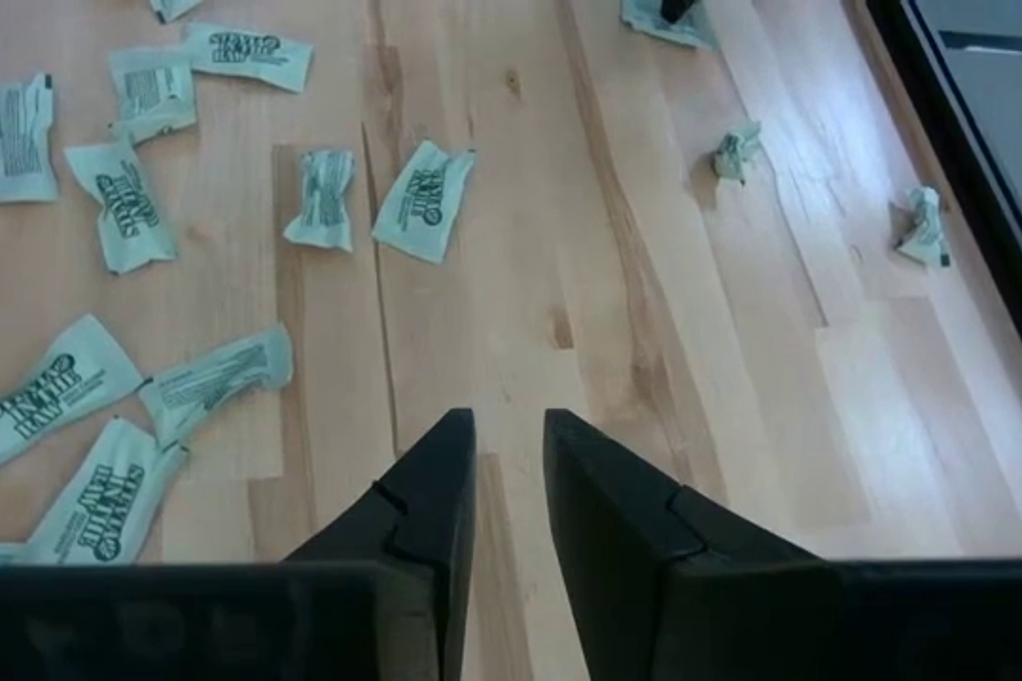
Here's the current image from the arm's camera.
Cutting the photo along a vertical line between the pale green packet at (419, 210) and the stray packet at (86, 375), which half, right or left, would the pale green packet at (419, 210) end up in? right
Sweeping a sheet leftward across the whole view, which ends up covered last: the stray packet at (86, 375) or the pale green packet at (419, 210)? the stray packet
